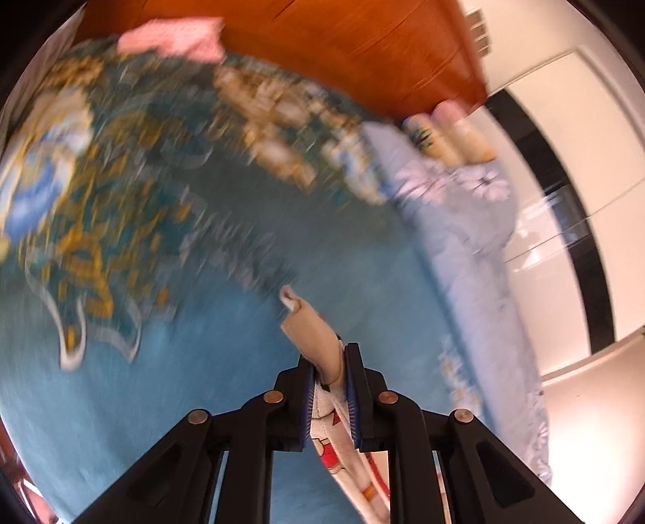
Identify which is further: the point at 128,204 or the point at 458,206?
the point at 458,206

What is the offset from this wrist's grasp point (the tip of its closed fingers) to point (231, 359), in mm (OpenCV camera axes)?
(-62, 15, 19)

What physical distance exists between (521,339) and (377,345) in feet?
3.408

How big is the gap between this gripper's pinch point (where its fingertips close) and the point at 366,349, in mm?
122

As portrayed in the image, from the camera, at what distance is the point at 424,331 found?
0.341m

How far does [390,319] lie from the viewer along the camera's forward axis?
0.290 meters

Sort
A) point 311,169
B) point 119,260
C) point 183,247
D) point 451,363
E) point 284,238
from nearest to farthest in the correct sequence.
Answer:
point 119,260
point 183,247
point 284,238
point 311,169
point 451,363

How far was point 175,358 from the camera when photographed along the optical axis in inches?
4.89

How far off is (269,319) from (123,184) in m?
0.161

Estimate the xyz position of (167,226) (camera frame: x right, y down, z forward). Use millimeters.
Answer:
(-115, -42, 151)

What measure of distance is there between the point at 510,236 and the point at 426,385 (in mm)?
875

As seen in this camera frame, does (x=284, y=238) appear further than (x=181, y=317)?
Yes

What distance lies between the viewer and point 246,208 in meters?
0.210

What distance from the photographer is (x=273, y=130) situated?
11.44 inches

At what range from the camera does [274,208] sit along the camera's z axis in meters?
0.235

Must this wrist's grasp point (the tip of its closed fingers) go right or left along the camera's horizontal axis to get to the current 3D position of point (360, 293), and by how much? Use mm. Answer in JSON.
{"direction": "right", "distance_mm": 38}

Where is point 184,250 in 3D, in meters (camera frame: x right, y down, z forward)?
(-0.101, -0.024, 0.154)

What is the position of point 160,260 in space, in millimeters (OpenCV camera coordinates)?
(-111, -16, 139)

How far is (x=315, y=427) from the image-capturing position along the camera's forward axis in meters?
0.113

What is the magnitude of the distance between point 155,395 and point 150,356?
0.075 ft

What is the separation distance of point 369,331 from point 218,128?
28.5 cm

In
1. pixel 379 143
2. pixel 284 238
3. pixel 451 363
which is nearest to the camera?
pixel 284 238

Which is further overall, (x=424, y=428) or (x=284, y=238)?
(x=284, y=238)

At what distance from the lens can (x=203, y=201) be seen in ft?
0.592

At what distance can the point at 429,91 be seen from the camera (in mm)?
711

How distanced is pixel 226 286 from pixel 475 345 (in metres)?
0.444

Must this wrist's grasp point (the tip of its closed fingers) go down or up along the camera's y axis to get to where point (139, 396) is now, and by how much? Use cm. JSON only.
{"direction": "down", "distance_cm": 2.8}
